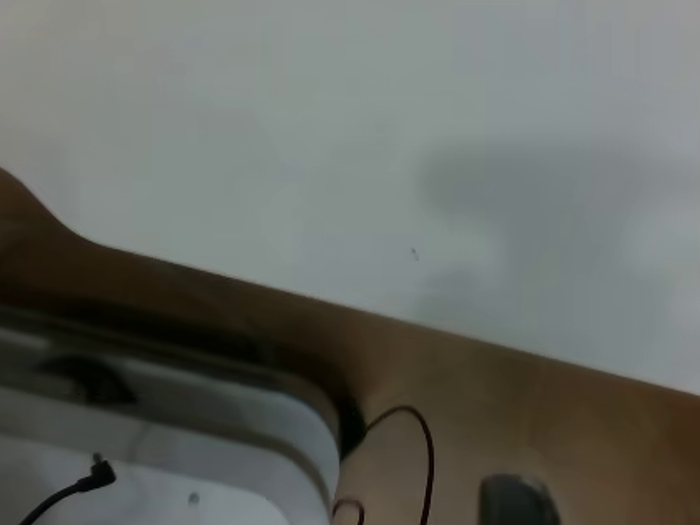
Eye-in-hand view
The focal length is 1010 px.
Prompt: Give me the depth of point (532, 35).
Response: About 433 millimeters.

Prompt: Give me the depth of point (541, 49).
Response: About 434 millimeters.

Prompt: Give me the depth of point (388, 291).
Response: About 452 millimeters.

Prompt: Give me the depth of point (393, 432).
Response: About 1233 millimeters.

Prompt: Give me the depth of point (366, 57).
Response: About 436 millimeters.

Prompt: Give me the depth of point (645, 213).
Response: About 441 millimeters.

